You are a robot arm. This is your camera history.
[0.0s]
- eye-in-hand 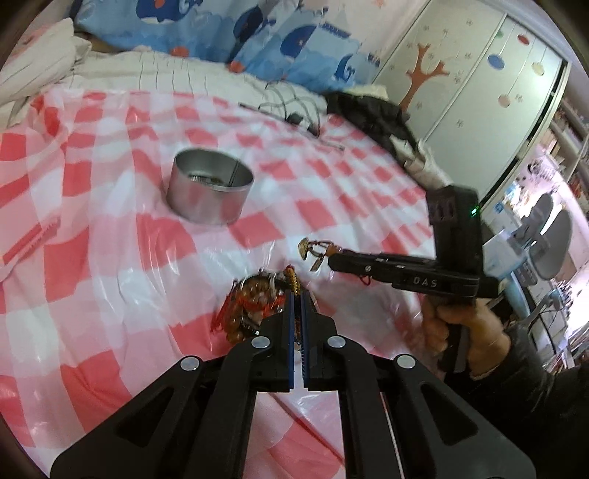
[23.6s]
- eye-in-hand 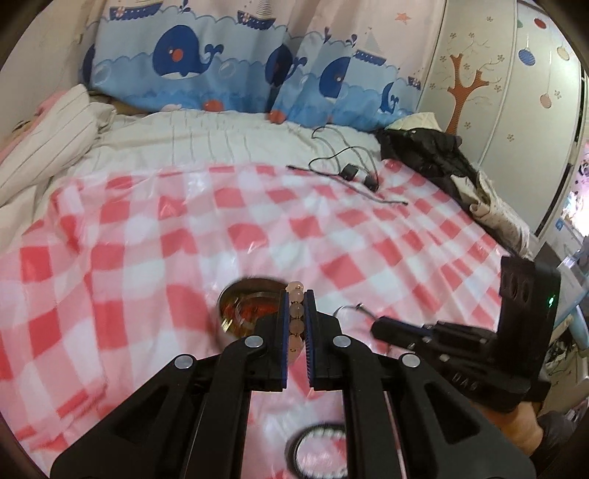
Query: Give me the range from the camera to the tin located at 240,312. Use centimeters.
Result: around 23.1 cm
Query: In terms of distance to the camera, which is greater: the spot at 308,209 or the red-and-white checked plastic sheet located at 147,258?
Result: the spot at 308,209
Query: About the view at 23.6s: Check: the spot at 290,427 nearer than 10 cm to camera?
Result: no
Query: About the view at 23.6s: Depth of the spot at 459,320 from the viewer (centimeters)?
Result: around 27.5 cm
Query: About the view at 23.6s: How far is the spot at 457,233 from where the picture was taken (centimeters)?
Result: around 50.5 cm
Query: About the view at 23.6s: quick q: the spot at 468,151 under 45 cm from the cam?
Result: no
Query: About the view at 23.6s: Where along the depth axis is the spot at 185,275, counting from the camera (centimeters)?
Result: around 24.3 cm
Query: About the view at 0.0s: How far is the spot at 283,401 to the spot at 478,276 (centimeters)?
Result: around 19.3 cm
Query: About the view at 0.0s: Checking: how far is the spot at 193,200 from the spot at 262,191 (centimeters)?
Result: around 12.0 cm
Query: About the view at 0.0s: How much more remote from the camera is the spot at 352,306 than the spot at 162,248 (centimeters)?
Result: around 7.2 cm
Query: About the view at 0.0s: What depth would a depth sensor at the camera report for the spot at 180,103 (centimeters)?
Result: around 39.2 cm
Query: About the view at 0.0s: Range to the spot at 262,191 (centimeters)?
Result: around 31.8 cm
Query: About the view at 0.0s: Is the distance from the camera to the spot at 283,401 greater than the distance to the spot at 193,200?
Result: no
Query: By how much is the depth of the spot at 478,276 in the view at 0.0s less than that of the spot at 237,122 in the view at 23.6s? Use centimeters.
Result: 59.4 cm
